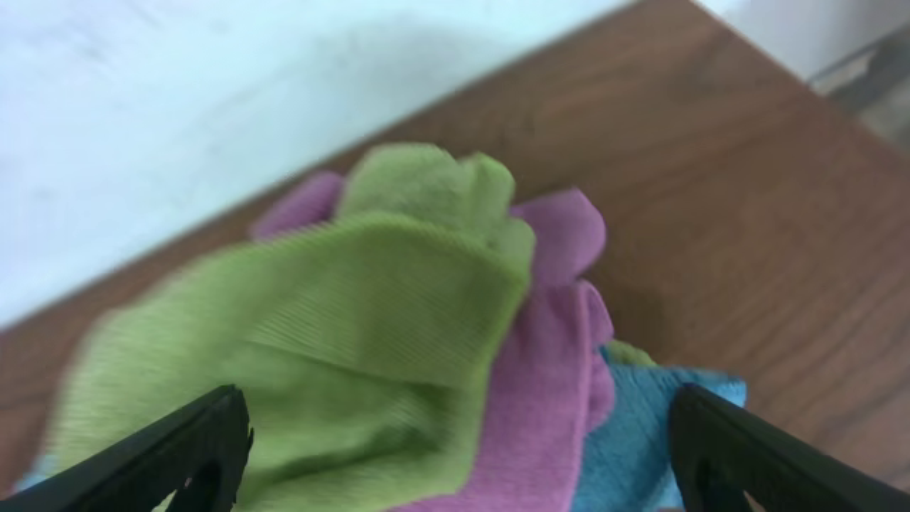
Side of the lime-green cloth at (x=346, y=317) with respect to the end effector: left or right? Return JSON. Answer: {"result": "left"}
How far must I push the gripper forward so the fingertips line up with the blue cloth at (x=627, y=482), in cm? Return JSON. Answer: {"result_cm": 6.2}
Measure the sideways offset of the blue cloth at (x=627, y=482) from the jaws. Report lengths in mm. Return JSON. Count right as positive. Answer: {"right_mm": 73}
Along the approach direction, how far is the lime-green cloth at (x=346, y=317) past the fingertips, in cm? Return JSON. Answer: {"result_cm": 6.0}
